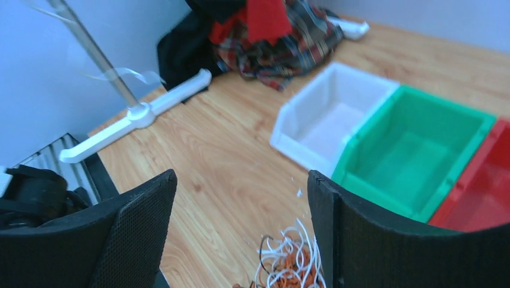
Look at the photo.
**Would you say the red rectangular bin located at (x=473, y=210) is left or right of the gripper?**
right

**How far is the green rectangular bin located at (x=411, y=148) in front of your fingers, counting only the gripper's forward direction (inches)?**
6.8

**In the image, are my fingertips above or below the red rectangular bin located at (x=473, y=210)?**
above

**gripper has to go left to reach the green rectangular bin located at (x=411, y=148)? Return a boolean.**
false

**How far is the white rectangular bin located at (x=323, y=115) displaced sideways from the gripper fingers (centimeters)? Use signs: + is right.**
13.8

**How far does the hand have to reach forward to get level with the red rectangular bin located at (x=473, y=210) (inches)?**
2.6

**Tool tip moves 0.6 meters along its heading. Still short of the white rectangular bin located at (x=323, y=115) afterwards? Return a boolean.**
false

